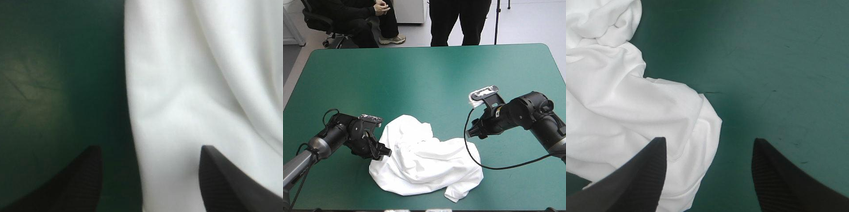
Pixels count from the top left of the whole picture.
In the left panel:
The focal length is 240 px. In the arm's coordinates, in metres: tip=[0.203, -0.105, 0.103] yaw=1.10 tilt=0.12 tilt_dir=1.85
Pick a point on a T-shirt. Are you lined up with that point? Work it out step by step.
T-shirt: pixel (215, 92)
Where the gripper would land: (149, 144)
Offset right in the image: about 0.041 m
Offset up in the image: about 0.027 m
Image right, in the arm's axes = (cos(yaw), sin(yaw)) = (cos(1.10), sin(1.10)) = (0.454, 0.891)
Image up, in the arm's axes = (-sin(yaw), cos(yaw)) = (-0.891, 0.454)
Move = offset right * image right + offset up * image up = 0.041 * (0.454, 0.891) + 0.027 * (-0.891, 0.454) = (-0.005, 0.049) m
Goal = tip + move = (0.203, -0.105) + (-0.005, 0.049) = (0.198, -0.056) m
Distance to move = sqrt((-0.005)^2 + 0.049^2) = 0.049 m
Lined up (within 0.02 m)? 0.049 >= 0.02, so no
